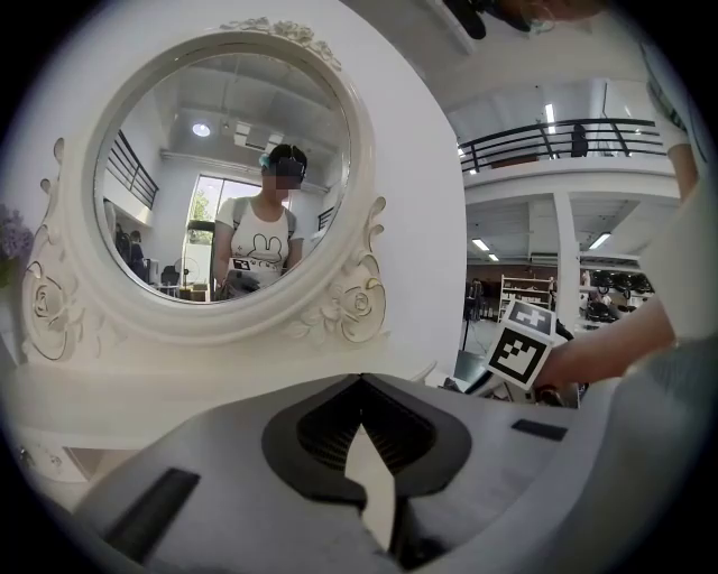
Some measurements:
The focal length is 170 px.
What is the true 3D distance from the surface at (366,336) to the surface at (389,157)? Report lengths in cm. 44.2 centimetres
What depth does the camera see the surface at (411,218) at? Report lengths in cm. 43.7 centimetres
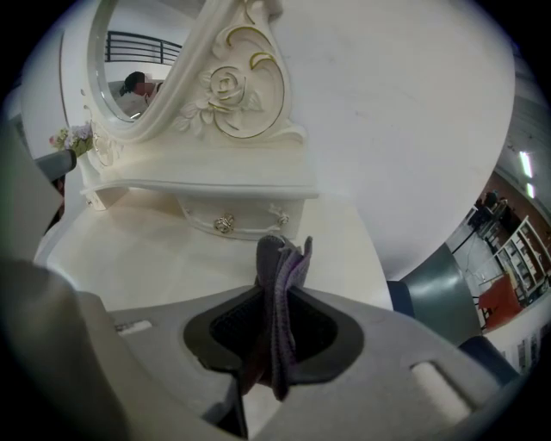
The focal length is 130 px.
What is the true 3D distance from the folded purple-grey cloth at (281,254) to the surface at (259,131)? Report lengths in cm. 18.2 centimetres
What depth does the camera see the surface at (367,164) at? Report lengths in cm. 21.4 centimetres
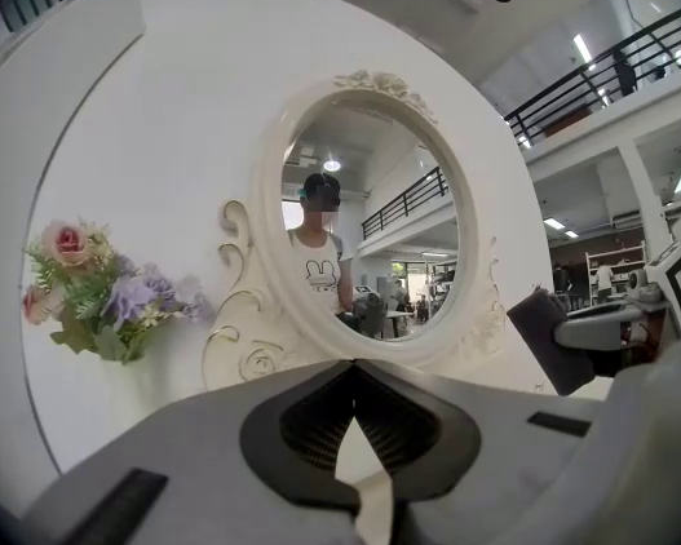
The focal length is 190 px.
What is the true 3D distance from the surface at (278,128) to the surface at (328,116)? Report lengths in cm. 16.2 centimetres
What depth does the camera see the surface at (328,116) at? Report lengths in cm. 37.1 centimetres
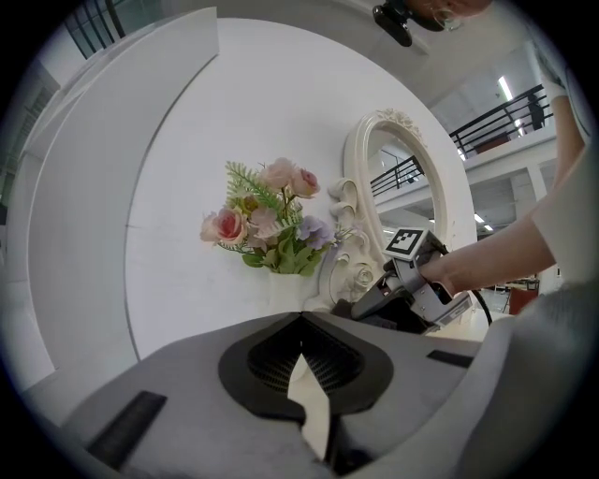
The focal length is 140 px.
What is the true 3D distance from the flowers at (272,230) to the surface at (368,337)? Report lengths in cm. 13.3 centimetres
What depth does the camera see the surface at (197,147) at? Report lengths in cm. 27.8 centimetres
